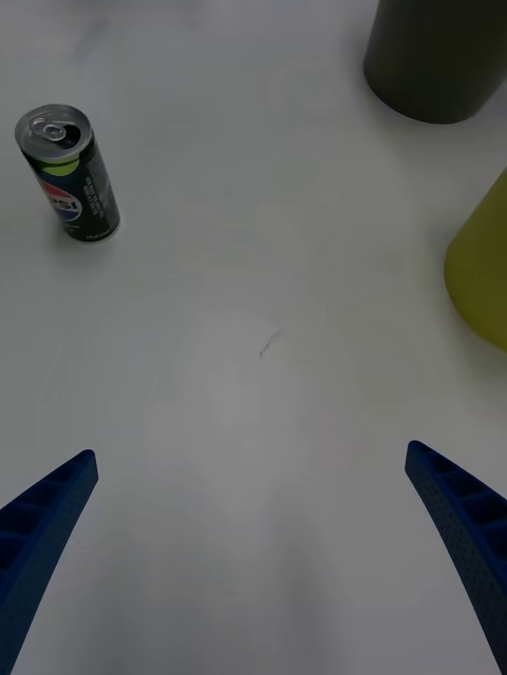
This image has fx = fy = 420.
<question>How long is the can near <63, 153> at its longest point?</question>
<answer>110 millimeters</answer>
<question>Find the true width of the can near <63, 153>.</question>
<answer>49 millimeters</answer>
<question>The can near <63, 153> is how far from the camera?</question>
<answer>282 millimeters</answer>
